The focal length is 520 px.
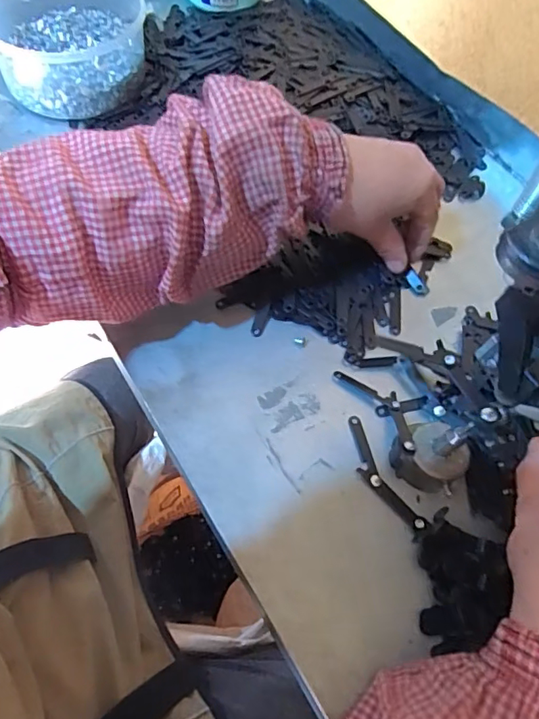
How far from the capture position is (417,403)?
1.271 feet

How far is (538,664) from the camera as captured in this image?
23.7cm

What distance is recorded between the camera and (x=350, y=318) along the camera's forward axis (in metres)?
0.410

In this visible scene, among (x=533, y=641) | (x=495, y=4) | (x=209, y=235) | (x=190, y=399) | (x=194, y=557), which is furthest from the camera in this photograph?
(x=495, y=4)

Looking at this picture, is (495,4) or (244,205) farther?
(495,4)

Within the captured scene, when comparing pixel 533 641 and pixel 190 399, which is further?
pixel 190 399

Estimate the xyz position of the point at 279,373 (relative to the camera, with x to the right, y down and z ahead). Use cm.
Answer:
(0.5, 1.1, 38.7)

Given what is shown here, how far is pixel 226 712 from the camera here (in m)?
0.458

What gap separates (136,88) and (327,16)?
0.242 metres

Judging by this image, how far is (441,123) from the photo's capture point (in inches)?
20.34

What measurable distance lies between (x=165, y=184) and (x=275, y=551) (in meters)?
0.237

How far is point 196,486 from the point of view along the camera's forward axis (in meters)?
0.342

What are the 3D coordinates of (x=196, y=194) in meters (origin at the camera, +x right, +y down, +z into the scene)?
(-0.046, -0.101, 0.316)

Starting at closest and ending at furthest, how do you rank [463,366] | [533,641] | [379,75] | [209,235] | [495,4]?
[533,641]
[209,235]
[463,366]
[379,75]
[495,4]

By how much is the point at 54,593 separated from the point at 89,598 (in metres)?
0.039

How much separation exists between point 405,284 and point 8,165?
30.3cm

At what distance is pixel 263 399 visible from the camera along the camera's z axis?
37.6cm

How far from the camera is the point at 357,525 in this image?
0.341 m

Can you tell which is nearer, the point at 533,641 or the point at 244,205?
the point at 533,641

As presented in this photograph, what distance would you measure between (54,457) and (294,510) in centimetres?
33.1

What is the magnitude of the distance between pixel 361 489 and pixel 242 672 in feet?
0.918

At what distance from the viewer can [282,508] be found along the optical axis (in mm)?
341

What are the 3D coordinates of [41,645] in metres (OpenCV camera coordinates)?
(-0.181, 0.226, 0.387)
